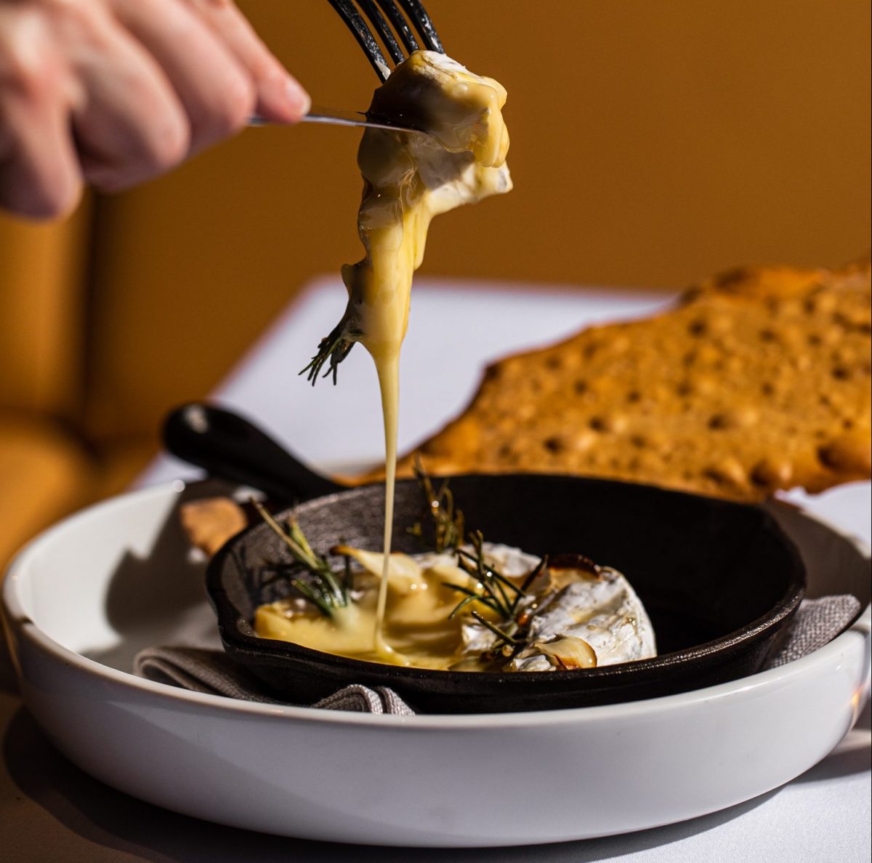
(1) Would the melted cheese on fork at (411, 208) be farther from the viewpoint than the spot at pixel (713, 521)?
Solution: No
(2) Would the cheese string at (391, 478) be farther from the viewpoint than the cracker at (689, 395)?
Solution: No
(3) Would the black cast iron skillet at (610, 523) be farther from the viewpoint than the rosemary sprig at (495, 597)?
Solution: Yes
